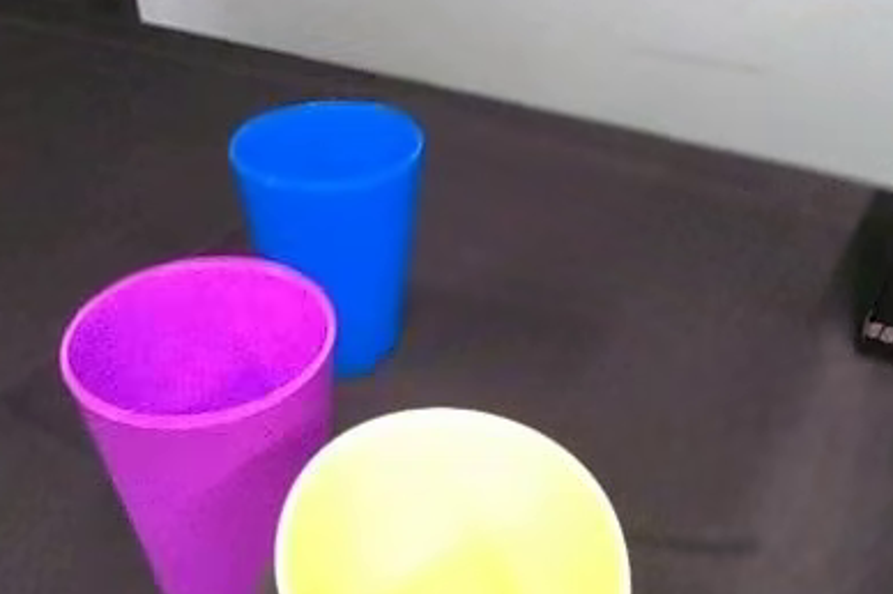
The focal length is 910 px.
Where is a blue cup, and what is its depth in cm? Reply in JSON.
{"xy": [353, 233], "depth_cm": 28.6}
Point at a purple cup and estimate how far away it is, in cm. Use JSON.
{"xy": [199, 364], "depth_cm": 25.0}
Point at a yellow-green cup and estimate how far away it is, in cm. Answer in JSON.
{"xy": [454, 567], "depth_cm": 17.9}
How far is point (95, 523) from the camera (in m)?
0.272
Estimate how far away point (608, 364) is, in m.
0.332
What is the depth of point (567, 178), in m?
0.450
